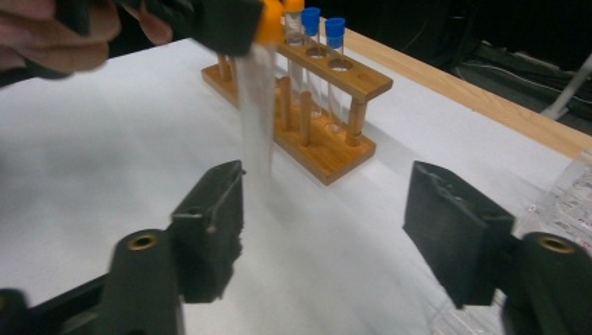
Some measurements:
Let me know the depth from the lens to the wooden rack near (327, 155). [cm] 28.6 centimetres
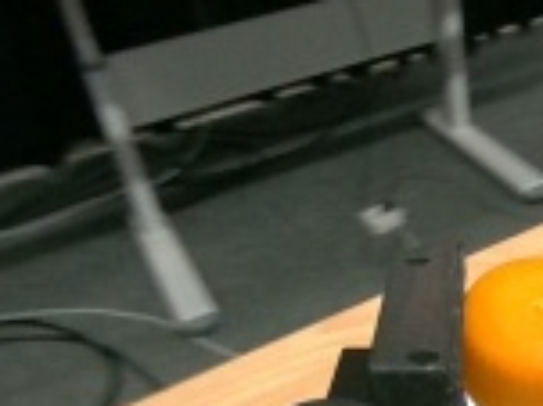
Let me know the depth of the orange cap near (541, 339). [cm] 7.7 centimetres
